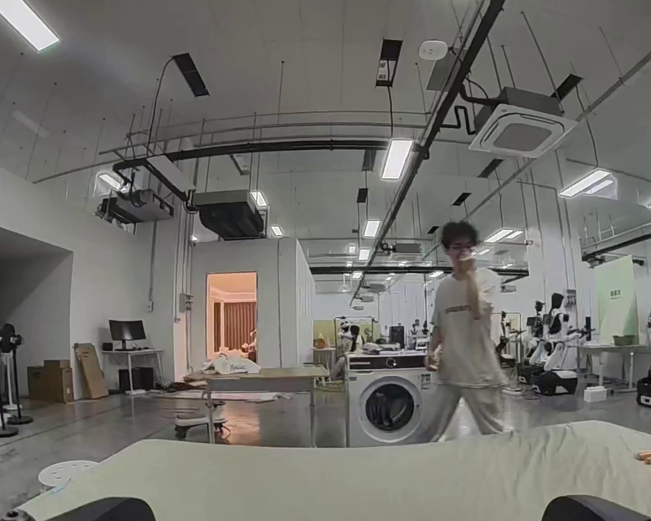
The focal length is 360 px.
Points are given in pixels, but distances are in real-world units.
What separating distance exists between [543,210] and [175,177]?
750.0 centimetres

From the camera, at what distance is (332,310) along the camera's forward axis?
29.517 feet

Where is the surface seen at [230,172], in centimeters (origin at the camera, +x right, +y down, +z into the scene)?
(-245.2, -235.3, 897.1)

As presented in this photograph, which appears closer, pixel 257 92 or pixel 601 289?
pixel 601 289

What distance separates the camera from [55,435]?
2.608 m

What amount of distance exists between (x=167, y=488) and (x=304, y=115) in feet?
23.291

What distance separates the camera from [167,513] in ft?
2.035

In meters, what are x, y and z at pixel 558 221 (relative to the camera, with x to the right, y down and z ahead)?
(5.266, -1.110, 6.994)

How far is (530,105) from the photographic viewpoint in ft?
10.874

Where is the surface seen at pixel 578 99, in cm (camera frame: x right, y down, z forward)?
(465.8, -334.2, 526.5)

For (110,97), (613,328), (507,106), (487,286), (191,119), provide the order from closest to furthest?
(487,286) < (507,106) < (613,328) < (110,97) < (191,119)

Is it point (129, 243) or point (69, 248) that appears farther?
point (129, 243)

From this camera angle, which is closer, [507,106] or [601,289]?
[507,106]

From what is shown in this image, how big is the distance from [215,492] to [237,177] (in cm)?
924.8

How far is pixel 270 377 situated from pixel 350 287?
695.9 centimetres

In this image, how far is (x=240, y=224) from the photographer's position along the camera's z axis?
6958 millimetres

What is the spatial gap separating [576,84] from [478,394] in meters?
6.230

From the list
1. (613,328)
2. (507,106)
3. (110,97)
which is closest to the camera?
(507,106)

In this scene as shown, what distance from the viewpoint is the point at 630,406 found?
10.009ft

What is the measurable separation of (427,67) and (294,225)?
587.2 centimetres

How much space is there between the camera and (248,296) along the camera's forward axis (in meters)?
7.737

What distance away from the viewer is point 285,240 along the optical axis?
307.10 inches

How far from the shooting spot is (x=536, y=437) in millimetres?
1067
